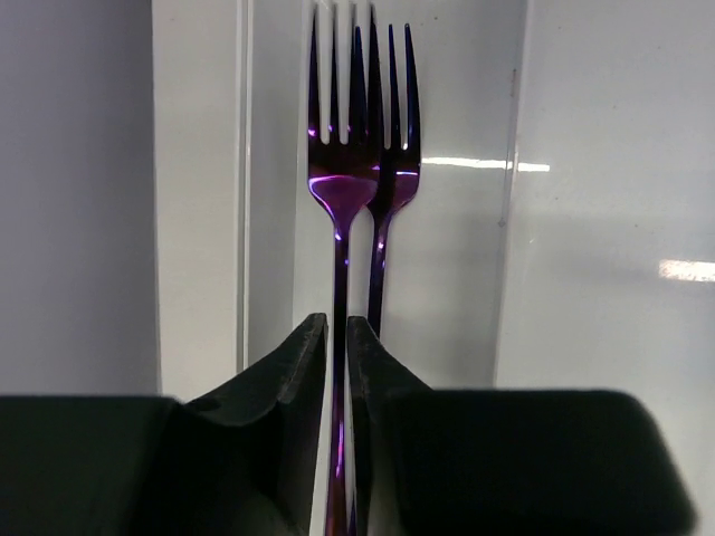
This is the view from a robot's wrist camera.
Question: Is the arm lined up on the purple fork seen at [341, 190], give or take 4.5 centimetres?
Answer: Yes.

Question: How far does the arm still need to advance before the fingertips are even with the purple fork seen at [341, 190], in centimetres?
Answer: 4.3

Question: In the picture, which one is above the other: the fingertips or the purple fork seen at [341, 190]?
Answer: The purple fork seen at [341, 190].

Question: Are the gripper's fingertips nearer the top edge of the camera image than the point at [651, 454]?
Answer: Yes.

